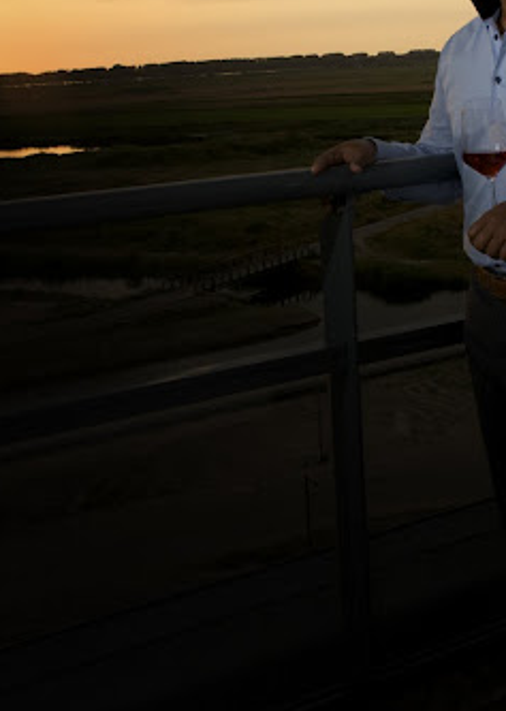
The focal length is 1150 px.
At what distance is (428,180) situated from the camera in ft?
6.60

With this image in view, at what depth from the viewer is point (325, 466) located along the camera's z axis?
39282 millimetres

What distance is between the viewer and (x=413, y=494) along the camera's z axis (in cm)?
3502

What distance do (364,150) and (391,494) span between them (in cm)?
3322

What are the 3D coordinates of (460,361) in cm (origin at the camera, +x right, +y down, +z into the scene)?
(951, 27, 5352)

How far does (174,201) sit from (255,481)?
3679 cm

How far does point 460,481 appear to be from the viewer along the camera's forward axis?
36014 mm

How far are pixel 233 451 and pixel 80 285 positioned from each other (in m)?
31.2

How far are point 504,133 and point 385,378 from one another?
46.6 metres

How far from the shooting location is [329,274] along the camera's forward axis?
1961 mm

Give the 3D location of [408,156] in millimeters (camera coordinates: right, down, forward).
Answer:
(279, -353, 2040)

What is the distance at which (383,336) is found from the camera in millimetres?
2100

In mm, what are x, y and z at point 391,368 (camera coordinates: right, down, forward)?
(5987, 528, 50266)

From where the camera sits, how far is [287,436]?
4220cm

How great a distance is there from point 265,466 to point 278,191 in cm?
3783

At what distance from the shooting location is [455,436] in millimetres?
40497

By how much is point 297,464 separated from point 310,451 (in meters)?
1.54

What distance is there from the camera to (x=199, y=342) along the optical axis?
54242 mm
